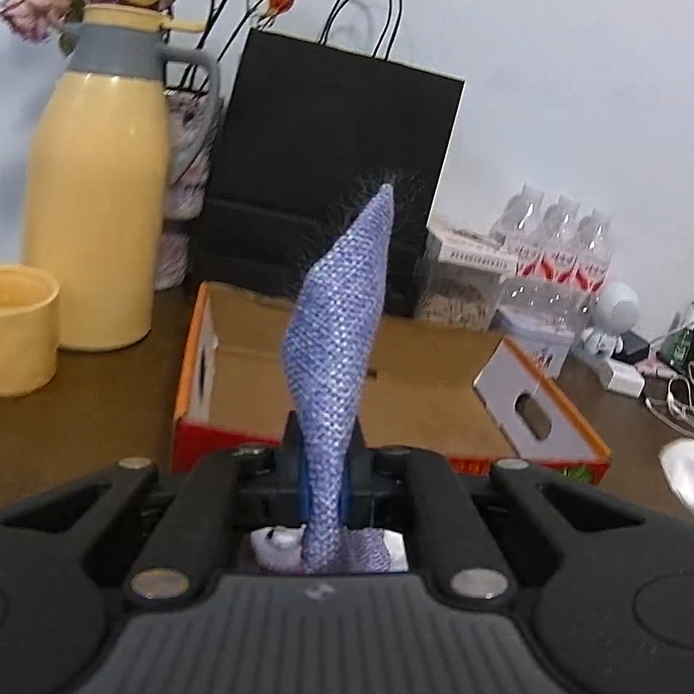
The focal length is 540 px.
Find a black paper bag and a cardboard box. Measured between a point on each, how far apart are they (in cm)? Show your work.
Black paper bag: pixel (322, 123), depth ≈ 58.7 cm
Cardboard box: pixel (420, 397), depth ≈ 55.3 cm
Difference in the image plane ≈ 31.5 cm
Depth difference = 58.7 − 55.3 = 3.4 cm
Straight-line distance = √(difference in the image plane² + depth difference²) = √(31.5² + 3.4²) = 31.7 cm
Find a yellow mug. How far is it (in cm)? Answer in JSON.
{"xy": [1, 328], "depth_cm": 35.9}
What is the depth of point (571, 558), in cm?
6.2
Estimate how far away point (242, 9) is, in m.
0.622
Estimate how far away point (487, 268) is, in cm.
59.2
